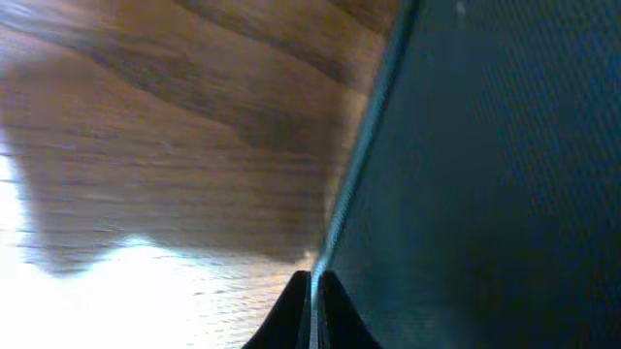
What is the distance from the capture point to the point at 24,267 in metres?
0.07

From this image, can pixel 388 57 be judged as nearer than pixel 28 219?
No

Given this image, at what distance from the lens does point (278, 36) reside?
6.9cm

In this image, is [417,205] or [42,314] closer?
[42,314]

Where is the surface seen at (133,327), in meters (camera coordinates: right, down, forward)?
(-0.049, 0.042, 0.085)

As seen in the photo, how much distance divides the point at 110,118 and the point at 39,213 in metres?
0.02

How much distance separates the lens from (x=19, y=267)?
0.07 meters

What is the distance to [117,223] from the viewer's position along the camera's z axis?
2.78 inches

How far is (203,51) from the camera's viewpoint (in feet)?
0.21

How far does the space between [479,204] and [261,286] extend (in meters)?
0.07

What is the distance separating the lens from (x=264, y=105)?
7.4 cm

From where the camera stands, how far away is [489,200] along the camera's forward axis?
85 mm

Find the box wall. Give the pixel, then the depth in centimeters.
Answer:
(485, 174), 8.5 centimeters

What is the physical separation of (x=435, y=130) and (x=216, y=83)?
6.1cm

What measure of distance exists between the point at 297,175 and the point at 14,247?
63 millimetres

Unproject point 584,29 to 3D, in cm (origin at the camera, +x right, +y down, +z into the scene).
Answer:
(5.9, -3.2, 6.8)

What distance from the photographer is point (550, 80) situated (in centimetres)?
7.4
